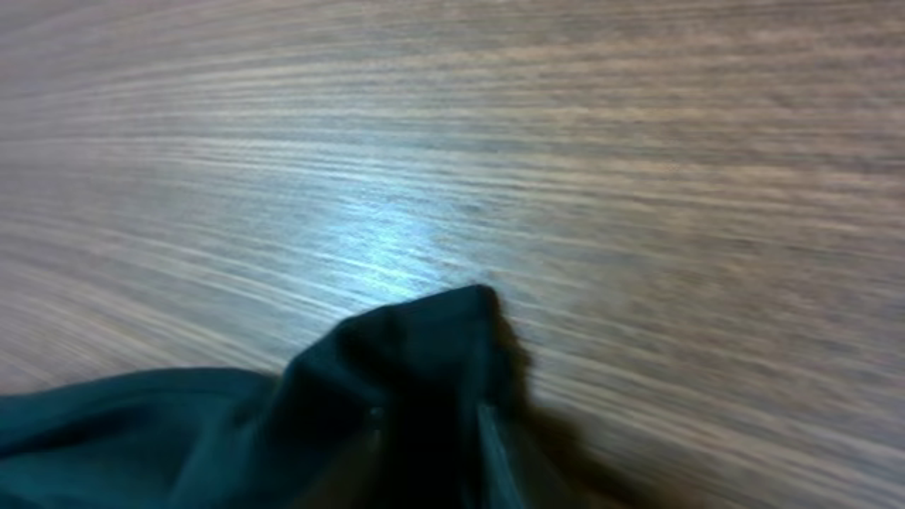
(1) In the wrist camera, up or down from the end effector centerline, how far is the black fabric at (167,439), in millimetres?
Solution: 44 down
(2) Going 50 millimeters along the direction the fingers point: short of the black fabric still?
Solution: no
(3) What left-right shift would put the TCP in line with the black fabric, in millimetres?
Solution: 90 to the left
